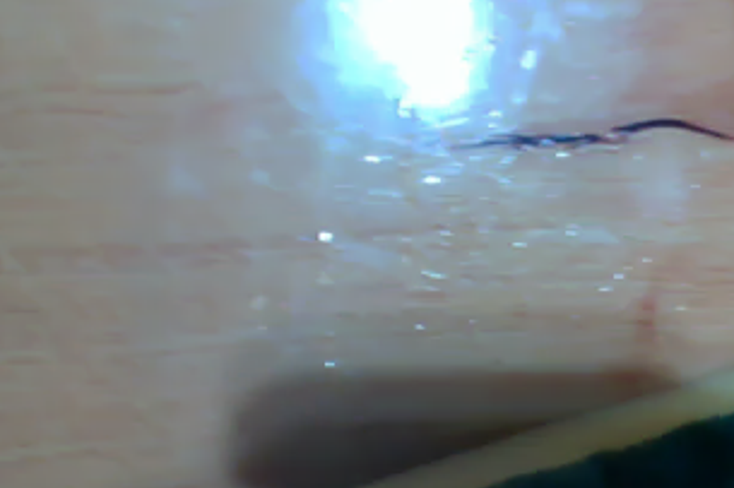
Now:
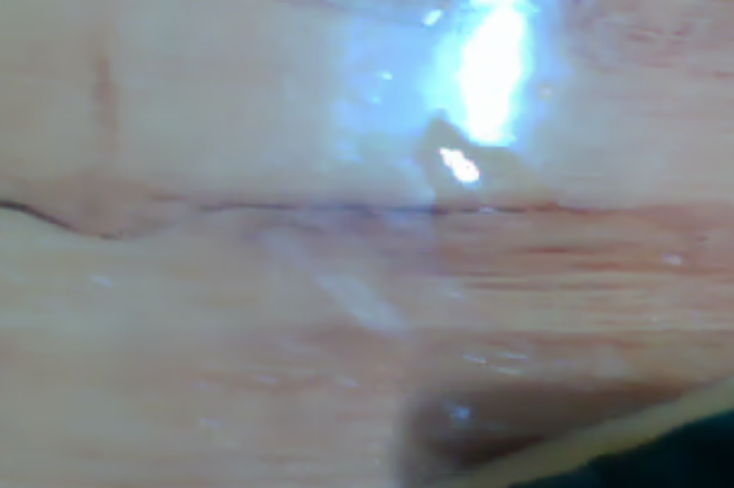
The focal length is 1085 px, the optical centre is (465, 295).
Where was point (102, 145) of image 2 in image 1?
out of view
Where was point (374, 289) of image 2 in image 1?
out of view
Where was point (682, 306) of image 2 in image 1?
out of view
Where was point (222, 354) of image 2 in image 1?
out of view
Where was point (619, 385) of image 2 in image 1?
out of view
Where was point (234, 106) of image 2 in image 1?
out of view
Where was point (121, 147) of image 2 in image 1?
out of view
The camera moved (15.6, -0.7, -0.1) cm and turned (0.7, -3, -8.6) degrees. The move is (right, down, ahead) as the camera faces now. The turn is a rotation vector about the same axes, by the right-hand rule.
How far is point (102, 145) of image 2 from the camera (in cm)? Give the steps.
Same point in image 1: out of view, so can't triangulate
Depth: about 23.0 cm
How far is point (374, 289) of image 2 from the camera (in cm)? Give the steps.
Same point in image 1: out of view, so can't triangulate
Depth: about 23.3 cm
